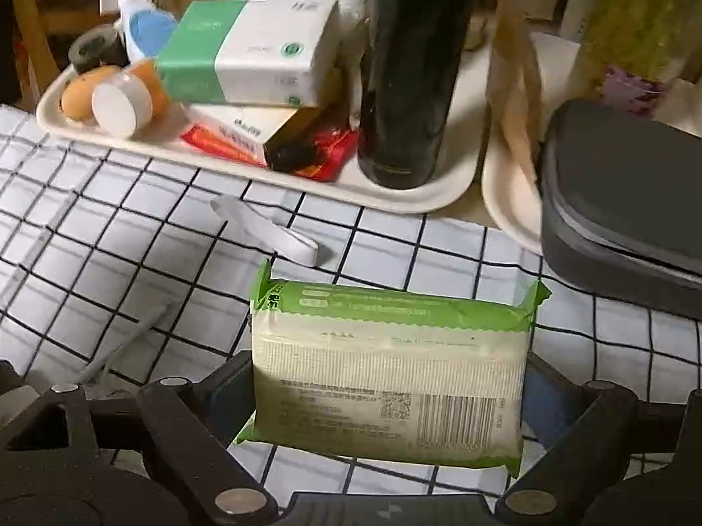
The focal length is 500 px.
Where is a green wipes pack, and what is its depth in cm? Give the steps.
Position in the image: (392, 363)
Opposite edges: (252, 352), (523, 376)
Apparent size = √((523 − 252)² + (376 − 352)²) = 272 px
Real size ≈ 7.0 cm
Distance = focal length × real size / apparent size = 500 × 7.0 / 272 = 12.9 cm
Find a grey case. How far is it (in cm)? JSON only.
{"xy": [666, 205], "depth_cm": 29.3}
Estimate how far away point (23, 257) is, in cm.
31.9
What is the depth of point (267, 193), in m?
0.37
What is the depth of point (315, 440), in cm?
11.9
